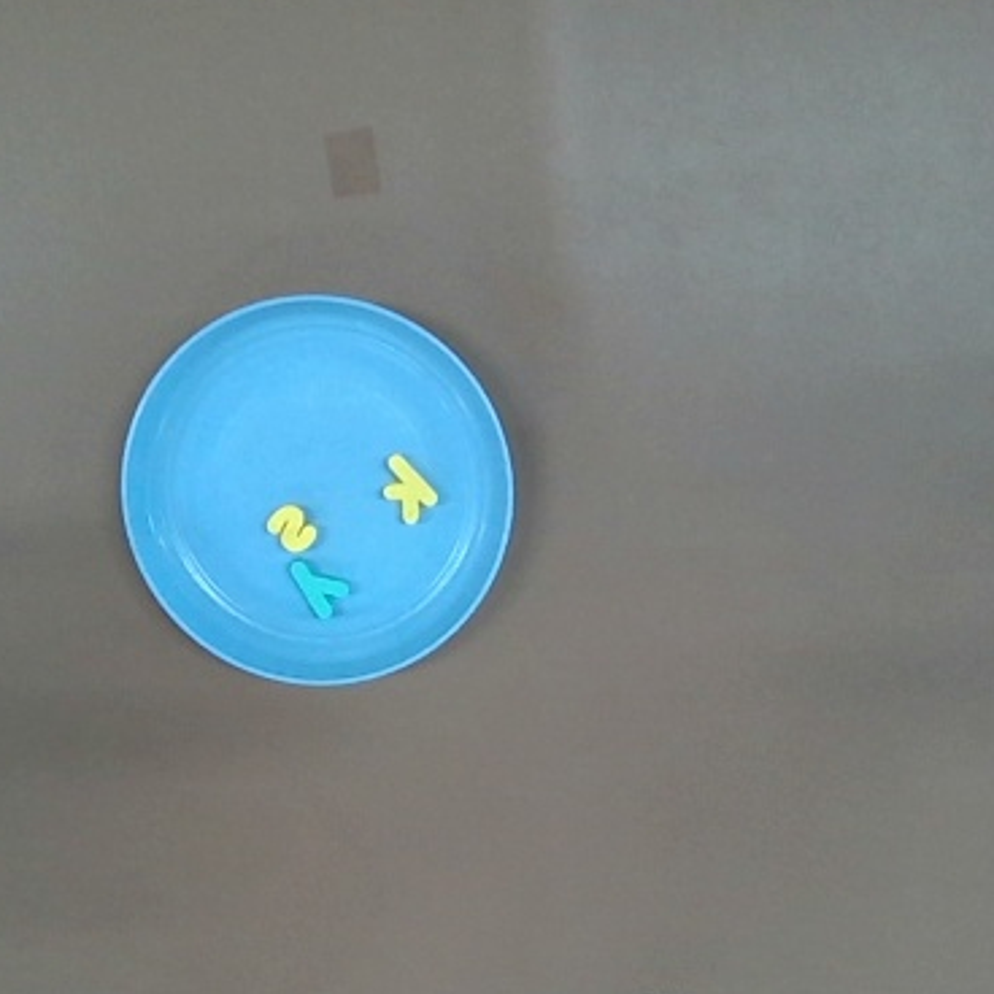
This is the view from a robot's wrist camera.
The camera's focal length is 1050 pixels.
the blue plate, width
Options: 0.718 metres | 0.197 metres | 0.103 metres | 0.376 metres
0.197 metres
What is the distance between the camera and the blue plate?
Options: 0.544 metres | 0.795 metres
0.544 metres
